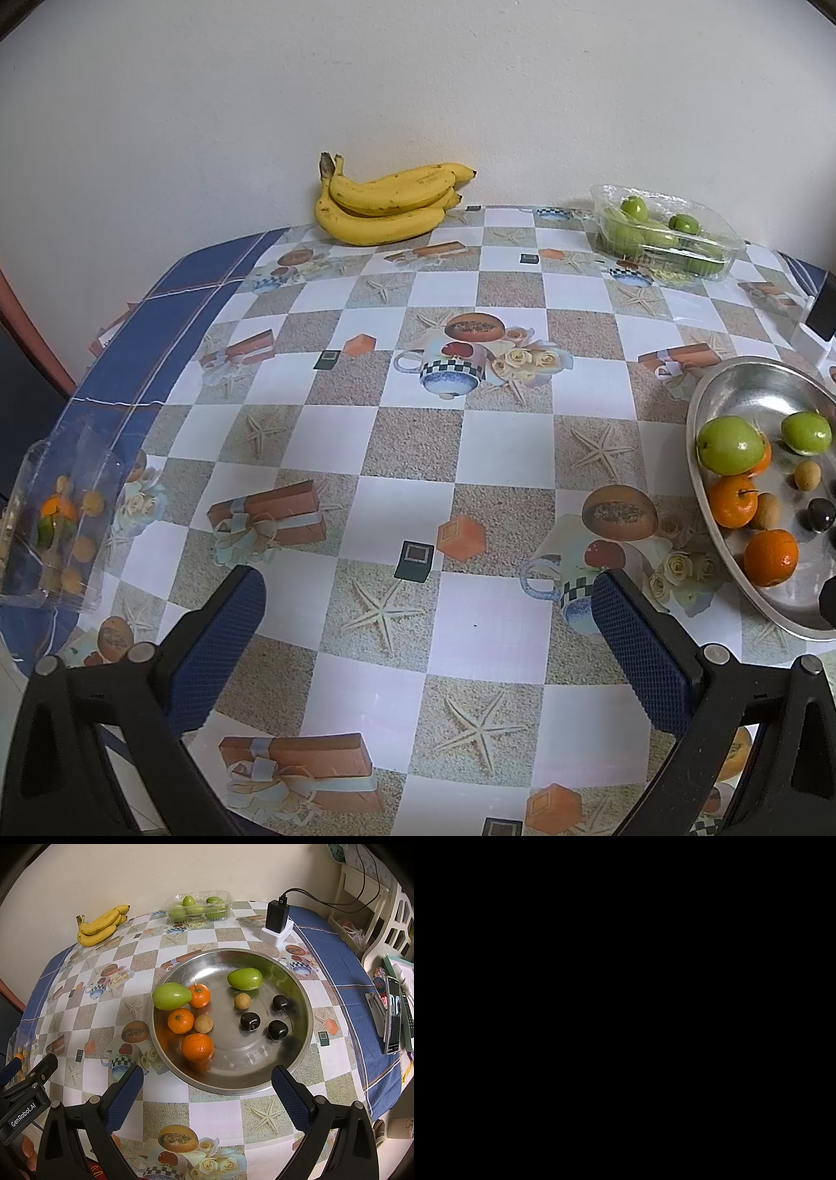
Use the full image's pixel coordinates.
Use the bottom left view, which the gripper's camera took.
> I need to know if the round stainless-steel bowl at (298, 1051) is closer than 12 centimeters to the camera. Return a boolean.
False
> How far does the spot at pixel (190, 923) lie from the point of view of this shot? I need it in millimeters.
Its depth is about 366 millimeters.
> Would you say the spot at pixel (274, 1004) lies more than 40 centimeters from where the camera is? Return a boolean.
False
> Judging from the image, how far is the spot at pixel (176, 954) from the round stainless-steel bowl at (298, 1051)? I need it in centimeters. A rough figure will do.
Just about 28 centimeters.
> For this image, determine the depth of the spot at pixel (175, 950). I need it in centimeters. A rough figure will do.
Roughly 32 centimeters.
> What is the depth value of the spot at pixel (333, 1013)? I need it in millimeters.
Estimated at 219 millimeters.
